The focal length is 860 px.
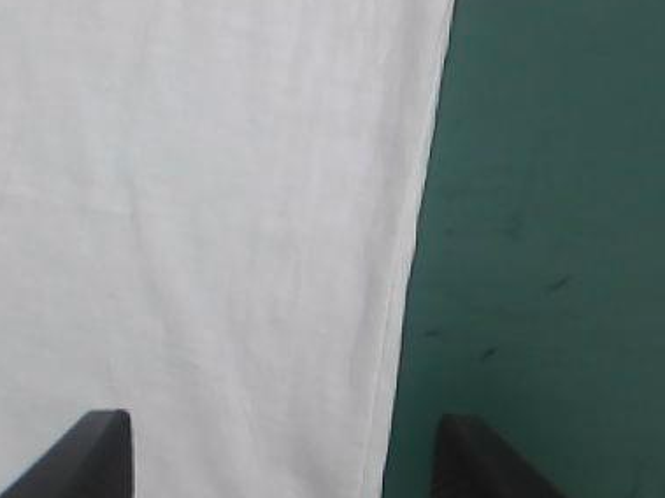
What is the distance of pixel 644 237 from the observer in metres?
0.292

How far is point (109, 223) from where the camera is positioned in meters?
0.315

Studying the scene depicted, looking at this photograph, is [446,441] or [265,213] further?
[265,213]

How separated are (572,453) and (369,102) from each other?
0.136m

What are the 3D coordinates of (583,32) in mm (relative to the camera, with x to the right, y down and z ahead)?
(85, -74, 303)

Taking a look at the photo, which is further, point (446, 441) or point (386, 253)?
point (386, 253)

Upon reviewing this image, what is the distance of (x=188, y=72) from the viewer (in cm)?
31.9

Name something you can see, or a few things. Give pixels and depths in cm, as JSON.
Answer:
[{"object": "T-shirt", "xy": [64, 130], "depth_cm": 32.3}]

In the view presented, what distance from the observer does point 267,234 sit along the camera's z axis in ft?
1.007

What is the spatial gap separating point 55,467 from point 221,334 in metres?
0.207

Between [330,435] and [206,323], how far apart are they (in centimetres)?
5.9

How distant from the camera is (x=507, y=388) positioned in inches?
11.45

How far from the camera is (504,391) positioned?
0.291 metres

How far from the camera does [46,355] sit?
312mm

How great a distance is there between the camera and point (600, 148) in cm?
29.8

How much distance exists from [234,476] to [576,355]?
0.398 feet

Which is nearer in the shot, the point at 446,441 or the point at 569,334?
the point at 446,441

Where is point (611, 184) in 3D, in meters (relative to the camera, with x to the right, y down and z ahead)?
(0.092, -0.021, 0.295)
